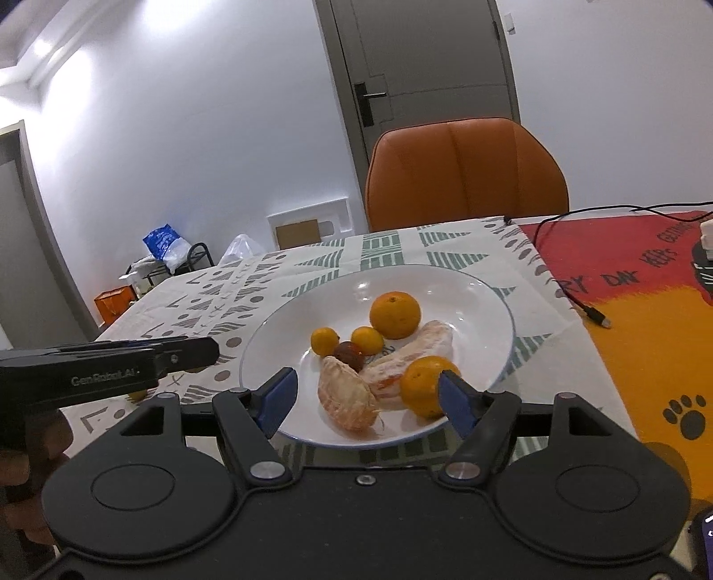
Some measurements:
Looking at this photo, what's the depth of the surface at (x=498, y=61), in centimetres? Round it. Tell me briefly.
Answer:
Estimated at 126 centimeters.
need distance the surface at (x=333, y=144) to the surface at (x=327, y=332)
(Unit: centimetres) Round it. Tell me briefly.
Answer:
Around 151 centimeters, point to point.
am i right that the surface at (x=297, y=316) is further from camera than the surface at (x=602, y=155)
Return a boolean.
Answer:
False
Which is at less depth: the surface at (x=302, y=307) or the surface at (x=341, y=462)? Tell me briefly.
Answer:
The surface at (x=341, y=462) sits closer.
The surface at (x=327, y=332): more than 10 centimeters from the lens or not? Return a boolean.
Answer:
True
Looking at this photo, what's the depth of the surface at (x=333, y=144), in centimetres? Round it. Tell me briefly.
Answer:
That's 156 centimeters.
What's the spatial distance between the surface at (x=602, y=155) and the surface at (x=498, y=61), in centimetres? Round it. Tell me briefly.
Answer:
Looks like 84 centimeters.
